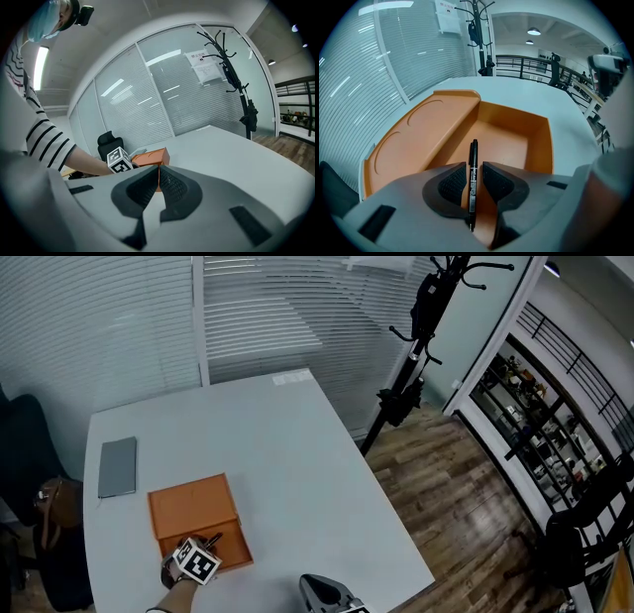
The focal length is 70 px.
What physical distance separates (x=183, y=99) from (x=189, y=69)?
0.406 metres

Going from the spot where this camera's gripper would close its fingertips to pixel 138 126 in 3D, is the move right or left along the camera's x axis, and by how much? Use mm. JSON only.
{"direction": "left", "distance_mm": 269}

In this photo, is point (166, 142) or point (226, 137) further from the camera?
point (166, 142)

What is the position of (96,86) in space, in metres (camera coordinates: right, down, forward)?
(-1.258, -0.833, 1.118)

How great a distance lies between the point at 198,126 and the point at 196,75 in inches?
24.85

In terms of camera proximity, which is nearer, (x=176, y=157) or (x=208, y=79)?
(x=176, y=157)

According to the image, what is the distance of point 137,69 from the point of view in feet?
2.911

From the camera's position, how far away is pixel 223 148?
312 millimetres

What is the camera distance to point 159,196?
217mm

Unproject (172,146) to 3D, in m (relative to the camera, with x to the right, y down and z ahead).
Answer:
(0.124, 0.174, 0.658)

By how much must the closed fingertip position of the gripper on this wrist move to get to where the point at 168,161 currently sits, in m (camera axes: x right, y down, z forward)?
(0.065, 0.155, 0.311)

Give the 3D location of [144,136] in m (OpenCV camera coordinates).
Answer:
(-0.201, 0.138, 1.026)

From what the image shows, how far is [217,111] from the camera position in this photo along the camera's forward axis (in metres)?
0.765

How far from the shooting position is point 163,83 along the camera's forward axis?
862mm

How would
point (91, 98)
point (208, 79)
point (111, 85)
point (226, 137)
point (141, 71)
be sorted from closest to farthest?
point (226, 137) → point (208, 79) → point (141, 71) → point (111, 85) → point (91, 98)

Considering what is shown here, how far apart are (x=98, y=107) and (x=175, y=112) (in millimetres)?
1361

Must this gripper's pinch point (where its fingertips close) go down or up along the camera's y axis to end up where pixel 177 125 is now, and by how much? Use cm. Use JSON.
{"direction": "up", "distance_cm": 7.8}

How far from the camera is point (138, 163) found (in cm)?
40.0

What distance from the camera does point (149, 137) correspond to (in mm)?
1009

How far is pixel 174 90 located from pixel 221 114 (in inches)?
26.24

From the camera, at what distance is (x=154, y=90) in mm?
891

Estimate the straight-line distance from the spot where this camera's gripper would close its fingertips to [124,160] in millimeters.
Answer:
170

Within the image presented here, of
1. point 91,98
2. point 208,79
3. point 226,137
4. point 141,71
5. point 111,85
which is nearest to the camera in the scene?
point 226,137

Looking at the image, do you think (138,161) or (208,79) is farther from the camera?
(208,79)

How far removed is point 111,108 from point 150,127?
2.492ft

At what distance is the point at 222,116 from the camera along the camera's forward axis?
75.8cm

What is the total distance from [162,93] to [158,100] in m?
0.096
